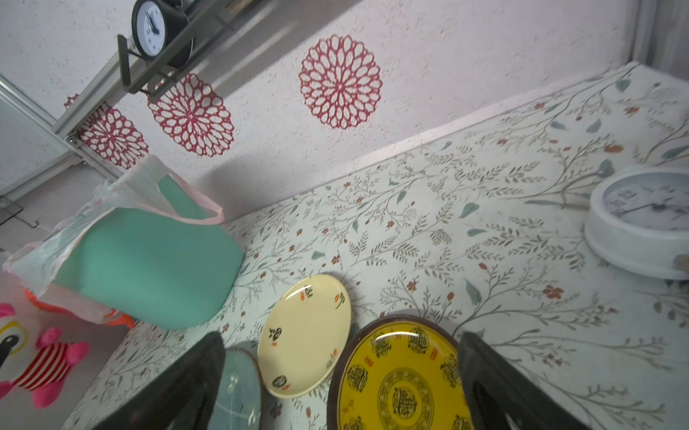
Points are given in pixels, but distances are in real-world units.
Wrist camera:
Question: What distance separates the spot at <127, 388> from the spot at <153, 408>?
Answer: About 61.6 cm, straight-line.

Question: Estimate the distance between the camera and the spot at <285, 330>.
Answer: I'd estimate 36.4 cm.

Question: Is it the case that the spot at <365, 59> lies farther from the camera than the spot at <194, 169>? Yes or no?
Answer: No

